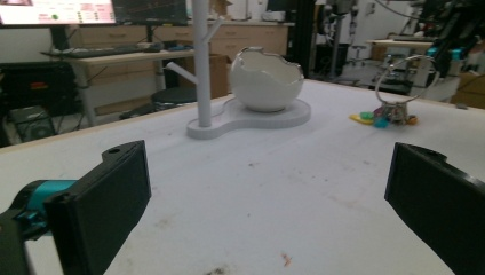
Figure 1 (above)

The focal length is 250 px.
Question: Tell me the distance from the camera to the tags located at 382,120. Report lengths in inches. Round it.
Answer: 17 inches.

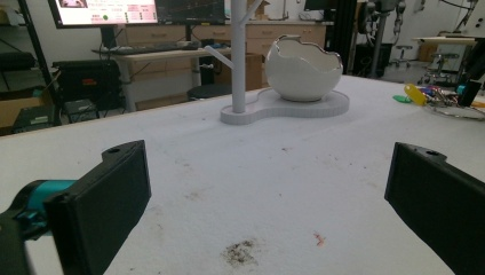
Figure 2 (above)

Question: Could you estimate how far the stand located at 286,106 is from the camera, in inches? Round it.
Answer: 16 inches.

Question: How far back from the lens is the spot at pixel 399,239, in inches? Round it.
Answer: 7 inches.

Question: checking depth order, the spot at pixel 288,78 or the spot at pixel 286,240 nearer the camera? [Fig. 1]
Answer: The spot at pixel 286,240.

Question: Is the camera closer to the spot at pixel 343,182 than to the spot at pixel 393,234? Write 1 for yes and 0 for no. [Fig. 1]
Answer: 0

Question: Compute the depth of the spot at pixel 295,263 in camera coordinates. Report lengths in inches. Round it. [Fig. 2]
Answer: 6 inches.

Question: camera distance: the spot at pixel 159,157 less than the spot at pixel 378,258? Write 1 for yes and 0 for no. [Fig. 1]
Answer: 0

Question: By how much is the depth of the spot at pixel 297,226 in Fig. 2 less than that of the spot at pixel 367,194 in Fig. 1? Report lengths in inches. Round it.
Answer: 3 inches.

